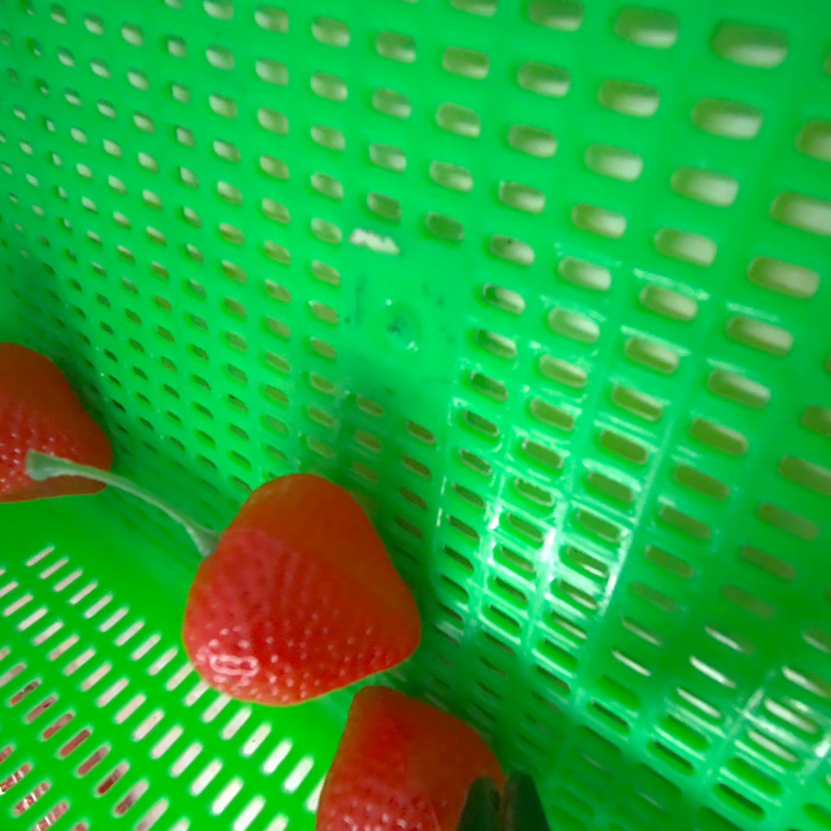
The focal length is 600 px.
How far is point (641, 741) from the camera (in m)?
0.103
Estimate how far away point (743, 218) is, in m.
0.069
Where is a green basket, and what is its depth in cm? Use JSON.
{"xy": [788, 305], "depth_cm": 7.0}
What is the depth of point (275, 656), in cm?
9.9
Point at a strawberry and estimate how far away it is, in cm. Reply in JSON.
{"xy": [304, 611], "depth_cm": 10.1}
